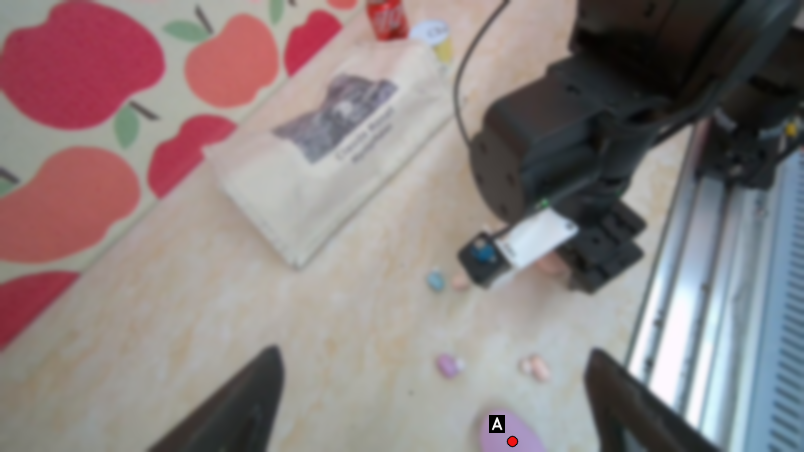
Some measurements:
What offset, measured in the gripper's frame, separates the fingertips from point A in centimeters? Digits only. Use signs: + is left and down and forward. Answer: (-7.0, +22.5, +8.8)
